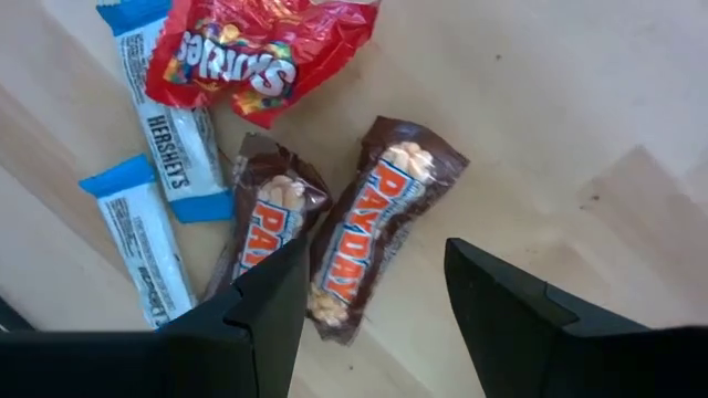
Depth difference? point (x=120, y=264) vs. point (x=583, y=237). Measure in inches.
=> Point (x=120, y=264) is farther by 1.4in.
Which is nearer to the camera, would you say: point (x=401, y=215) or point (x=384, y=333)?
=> Point (x=401, y=215) is in front.
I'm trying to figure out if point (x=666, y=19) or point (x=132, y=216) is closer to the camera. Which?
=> That would be point (x=666, y=19).
